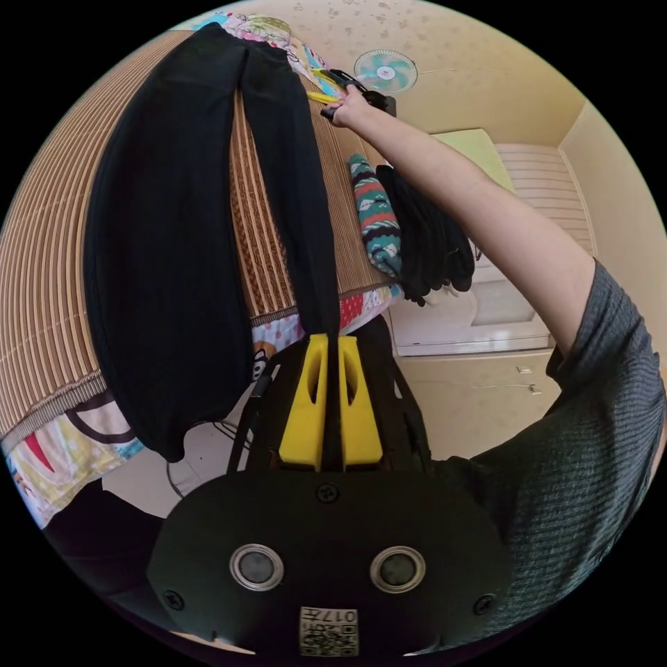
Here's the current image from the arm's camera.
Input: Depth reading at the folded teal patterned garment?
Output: 0.485 m
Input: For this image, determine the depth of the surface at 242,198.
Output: 0.194 m
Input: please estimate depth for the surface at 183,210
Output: 0.131 m
